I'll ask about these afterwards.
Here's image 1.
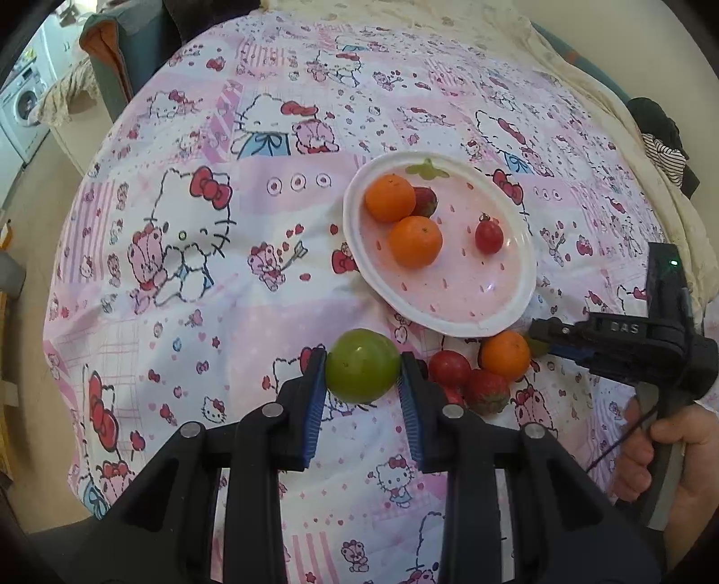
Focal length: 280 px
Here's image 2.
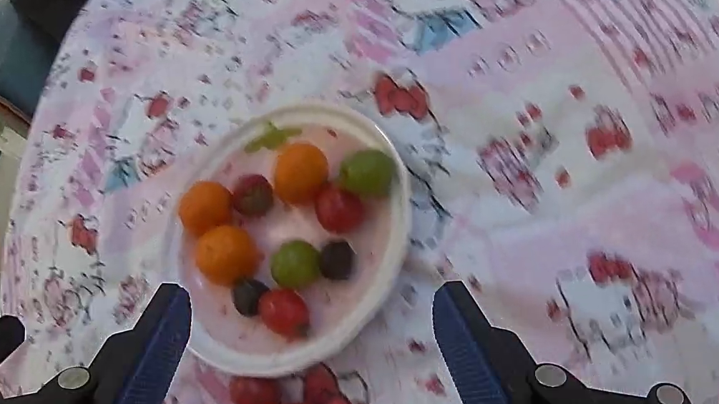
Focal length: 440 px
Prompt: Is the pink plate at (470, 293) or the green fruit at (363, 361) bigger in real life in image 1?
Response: The pink plate

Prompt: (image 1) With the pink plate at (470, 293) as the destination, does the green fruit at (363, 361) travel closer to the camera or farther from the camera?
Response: Farther

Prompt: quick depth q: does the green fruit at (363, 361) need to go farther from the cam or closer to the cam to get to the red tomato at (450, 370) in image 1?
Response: Farther

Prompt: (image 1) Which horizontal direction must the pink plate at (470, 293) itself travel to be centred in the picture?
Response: Left

